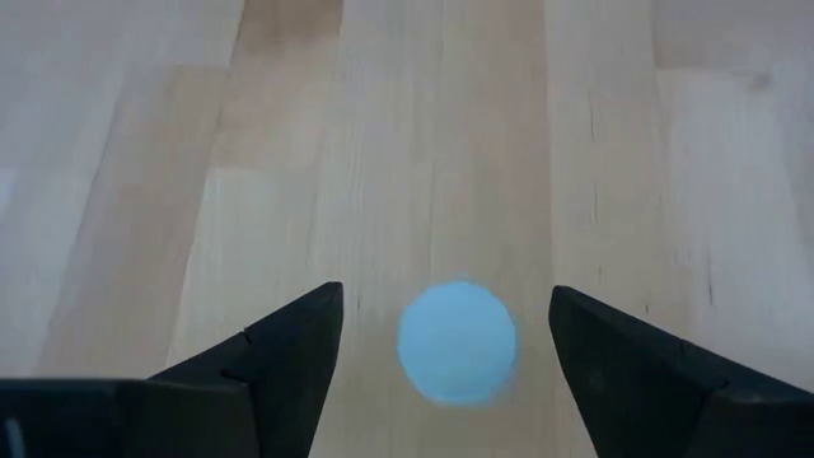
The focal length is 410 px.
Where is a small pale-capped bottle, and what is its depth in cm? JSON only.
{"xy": [455, 344], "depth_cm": 8.9}
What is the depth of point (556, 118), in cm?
17.2
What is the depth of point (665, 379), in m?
0.064
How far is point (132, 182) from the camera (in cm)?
17.0
